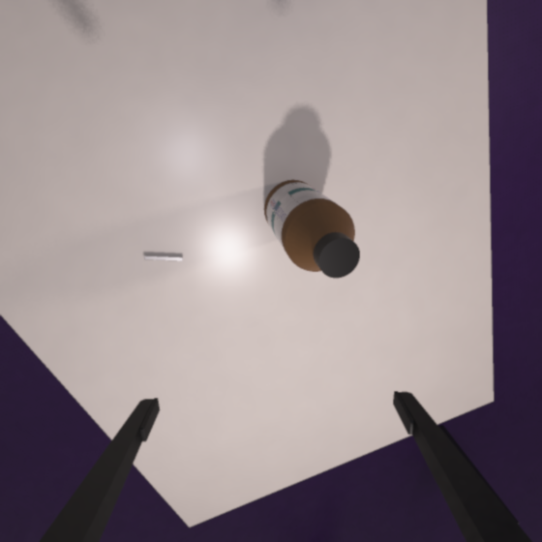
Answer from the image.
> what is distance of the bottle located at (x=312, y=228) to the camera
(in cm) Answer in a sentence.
The camera is separated from the bottle located at (x=312, y=228) by 24.8 centimeters.
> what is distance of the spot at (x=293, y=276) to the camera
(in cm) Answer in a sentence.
The camera is separated from the spot at (x=293, y=276) by 38.9 centimeters.
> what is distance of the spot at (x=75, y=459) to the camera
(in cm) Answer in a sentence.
The camera is separated from the spot at (x=75, y=459) by 148.0 centimeters.
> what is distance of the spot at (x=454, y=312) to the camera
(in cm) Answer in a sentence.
The camera is separated from the spot at (x=454, y=312) by 46.1 centimeters.
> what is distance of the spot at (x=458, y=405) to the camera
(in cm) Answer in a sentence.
The camera is separated from the spot at (x=458, y=405) by 54.9 centimeters.
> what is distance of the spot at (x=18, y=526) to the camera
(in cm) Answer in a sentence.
The camera is separated from the spot at (x=18, y=526) by 158.6 centimeters.
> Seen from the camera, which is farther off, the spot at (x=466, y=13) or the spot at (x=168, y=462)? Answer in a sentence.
Ranking the spot at (x=466, y=13) and the spot at (x=168, y=462) by depth, the farther comes out as the spot at (x=168, y=462).
